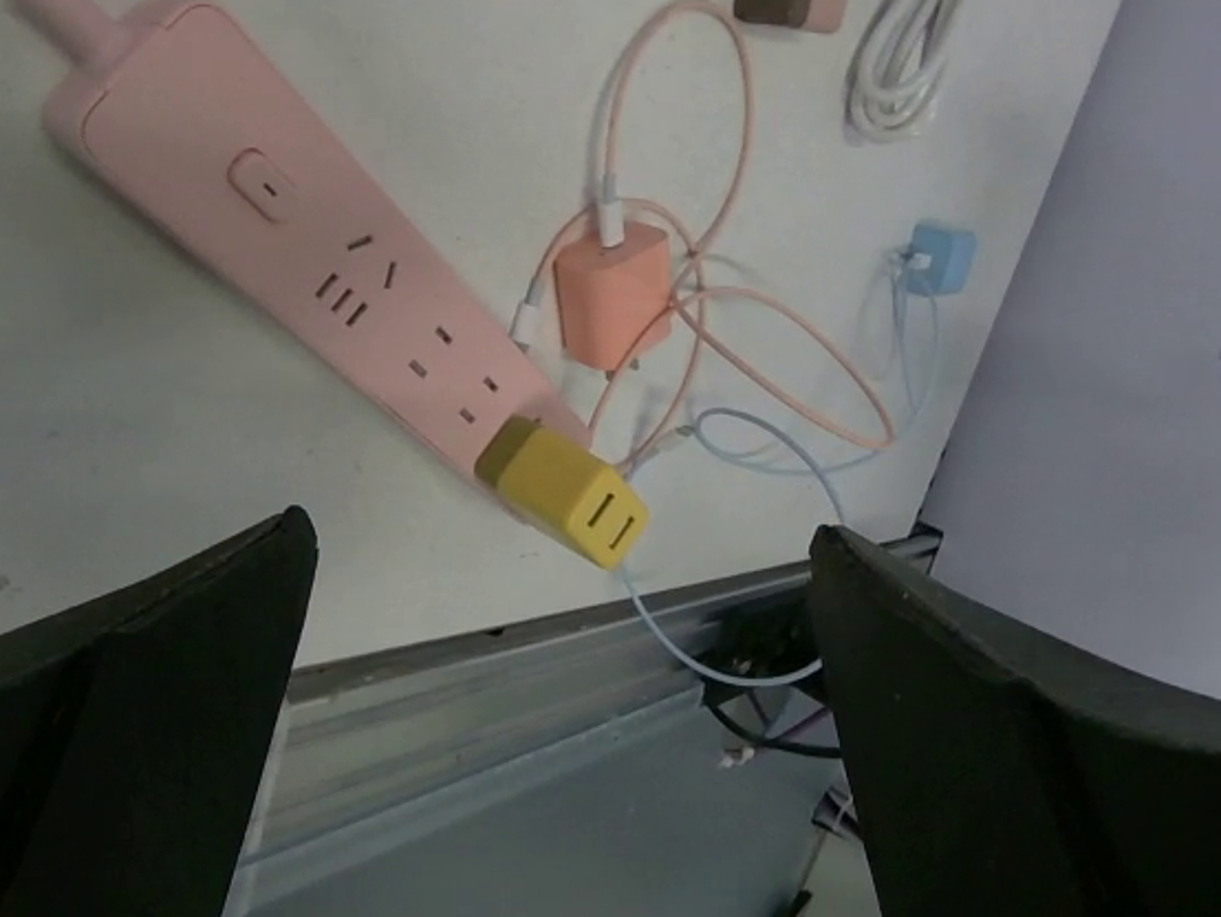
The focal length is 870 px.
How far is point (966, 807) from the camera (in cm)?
8.7
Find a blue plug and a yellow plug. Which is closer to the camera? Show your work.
Blue plug: at (942, 252), depth ~ 53.0 cm
Yellow plug: at (541, 472), depth ~ 27.5 cm
Depths: 27.5 < 53.0
Answer: yellow plug
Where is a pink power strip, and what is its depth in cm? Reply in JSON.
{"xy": [173, 109], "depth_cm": 18.1}
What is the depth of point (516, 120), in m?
0.283
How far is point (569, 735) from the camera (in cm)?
45.4
